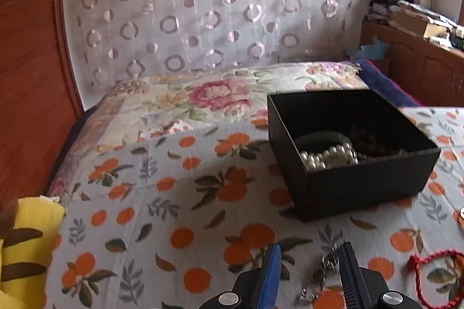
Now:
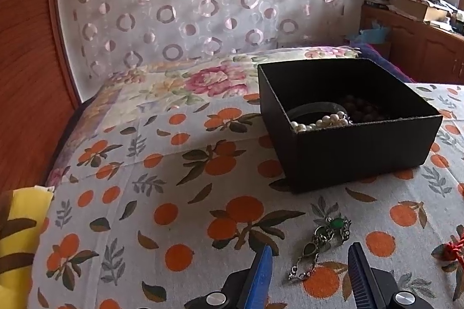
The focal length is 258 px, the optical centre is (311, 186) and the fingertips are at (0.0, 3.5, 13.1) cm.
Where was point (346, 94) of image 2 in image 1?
[350, 123]
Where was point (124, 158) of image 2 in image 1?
[137, 180]
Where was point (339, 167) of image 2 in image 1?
[344, 199]
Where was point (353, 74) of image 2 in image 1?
[356, 105]
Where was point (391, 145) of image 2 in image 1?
[392, 177]
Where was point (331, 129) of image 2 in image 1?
[339, 167]
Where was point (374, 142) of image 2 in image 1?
[377, 175]
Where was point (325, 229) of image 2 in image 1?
[331, 256]
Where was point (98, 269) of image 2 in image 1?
[116, 288]
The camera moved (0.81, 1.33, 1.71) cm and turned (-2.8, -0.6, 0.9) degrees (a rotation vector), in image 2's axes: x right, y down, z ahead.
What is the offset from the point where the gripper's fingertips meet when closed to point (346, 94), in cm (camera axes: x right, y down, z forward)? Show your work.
Match in image 1: (350, 123)
Lens distortion: too large to triangulate
Depth by eye ~ 27.4 cm
Right of the camera ~ 4.0 cm
Down from the camera ~ -10.4 cm
From the fingertips = (right, down, depth) - fingertips = (4.0, -10.4, 27.4) - (0.0, 3.5, 13.1) = (4.0, -13.9, 14.3) cm
Between the fingers? no
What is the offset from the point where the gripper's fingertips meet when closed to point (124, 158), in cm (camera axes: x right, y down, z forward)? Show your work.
Match in image 1: (137, 180)
Lens distortion: too large to triangulate
Depth by eye ~ 21.1 cm
Right of the camera ~ -19.0 cm
Down from the camera ~ -2.8 cm
From the fingertips = (right, down, depth) - fingertips = (-19.0, -2.8, 21.1) - (0.0, 3.5, 13.1) = (-19.0, -6.3, 8.0) cm
Between the fingers? no
